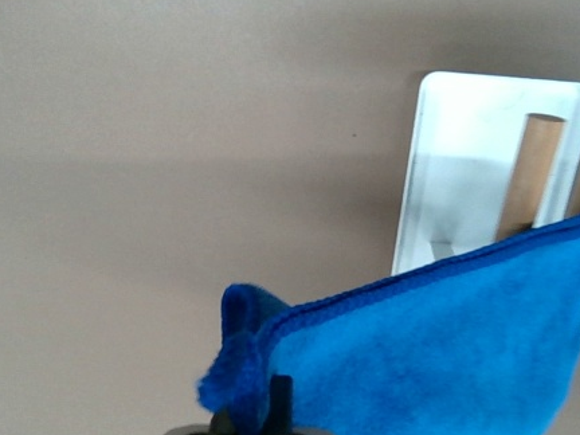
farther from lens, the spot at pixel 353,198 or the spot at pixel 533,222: The spot at pixel 353,198
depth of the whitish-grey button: No whitish-grey button in view
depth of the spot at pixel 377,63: 13.2 inches
